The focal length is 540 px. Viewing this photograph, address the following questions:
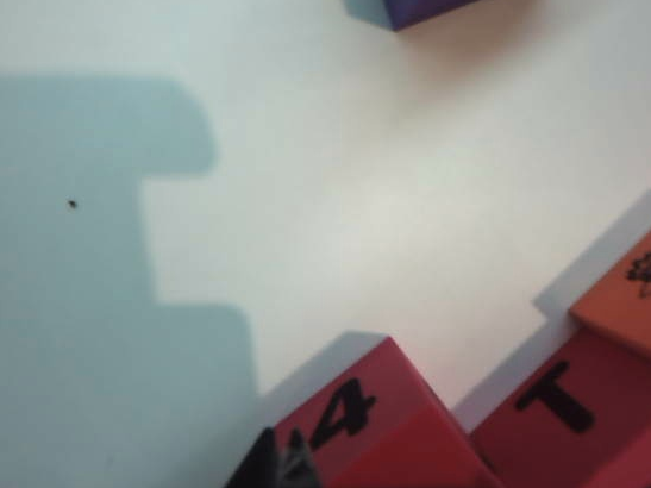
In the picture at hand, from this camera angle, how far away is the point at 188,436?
17.3cm

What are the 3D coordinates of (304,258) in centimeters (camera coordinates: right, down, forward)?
(-0.7, 0.5, 16.8)

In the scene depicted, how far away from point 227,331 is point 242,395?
2.1 centimetres

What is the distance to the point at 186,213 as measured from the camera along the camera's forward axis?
164 mm

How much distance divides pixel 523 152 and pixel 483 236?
0.029 m

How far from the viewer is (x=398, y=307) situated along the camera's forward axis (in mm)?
172

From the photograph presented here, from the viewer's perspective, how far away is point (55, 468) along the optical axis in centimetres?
17.1

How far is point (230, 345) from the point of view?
6.68 inches

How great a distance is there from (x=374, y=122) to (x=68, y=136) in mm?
90

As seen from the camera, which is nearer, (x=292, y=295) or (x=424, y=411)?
(x=424, y=411)

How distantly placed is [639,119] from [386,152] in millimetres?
81

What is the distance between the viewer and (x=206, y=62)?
6.24 inches

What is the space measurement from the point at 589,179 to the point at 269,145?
0.102 meters

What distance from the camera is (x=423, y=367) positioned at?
175mm

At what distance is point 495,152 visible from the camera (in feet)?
0.551

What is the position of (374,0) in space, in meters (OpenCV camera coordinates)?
(0.014, -0.072, 0.160)

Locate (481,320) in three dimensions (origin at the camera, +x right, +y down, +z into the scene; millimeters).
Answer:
(50, 25, 174)

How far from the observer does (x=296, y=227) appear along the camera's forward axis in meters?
0.167

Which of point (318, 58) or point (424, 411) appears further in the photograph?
point (318, 58)

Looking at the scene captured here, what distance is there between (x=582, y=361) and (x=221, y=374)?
110 millimetres
